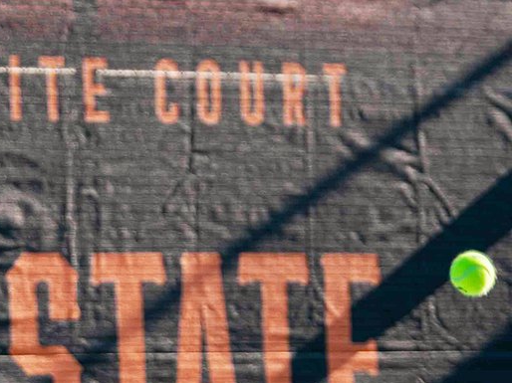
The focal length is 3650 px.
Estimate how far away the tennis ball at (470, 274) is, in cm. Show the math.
Opposite edges: (448, 274), (497, 274)
True size ≈ 16.6 cm
Apparent size = 497 - 448 = 49 px
Depth = focal length · true size / apparent size = 3650 · 16.6 / 49 = 1236.5 cm
